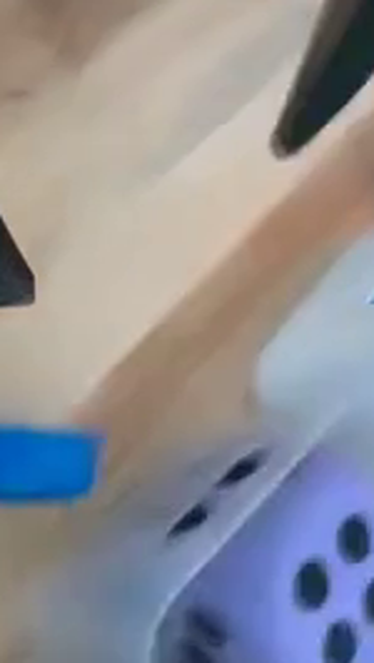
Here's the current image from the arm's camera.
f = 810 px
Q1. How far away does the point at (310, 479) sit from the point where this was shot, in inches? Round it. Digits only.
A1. 10

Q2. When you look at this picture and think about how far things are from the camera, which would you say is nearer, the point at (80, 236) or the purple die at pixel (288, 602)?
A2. purple die at pixel (288, 602)

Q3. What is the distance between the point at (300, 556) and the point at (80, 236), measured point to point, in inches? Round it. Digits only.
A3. 6

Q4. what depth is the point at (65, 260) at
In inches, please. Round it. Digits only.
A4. 12

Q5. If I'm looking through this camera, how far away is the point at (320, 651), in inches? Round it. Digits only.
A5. 10

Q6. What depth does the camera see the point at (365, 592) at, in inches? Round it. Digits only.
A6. 11

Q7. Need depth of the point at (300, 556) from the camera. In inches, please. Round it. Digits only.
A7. 10

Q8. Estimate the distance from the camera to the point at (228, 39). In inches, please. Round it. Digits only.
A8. 15

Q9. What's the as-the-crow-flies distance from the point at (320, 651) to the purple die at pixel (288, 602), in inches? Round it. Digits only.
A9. 1

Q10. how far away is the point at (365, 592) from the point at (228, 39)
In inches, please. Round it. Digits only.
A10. 10

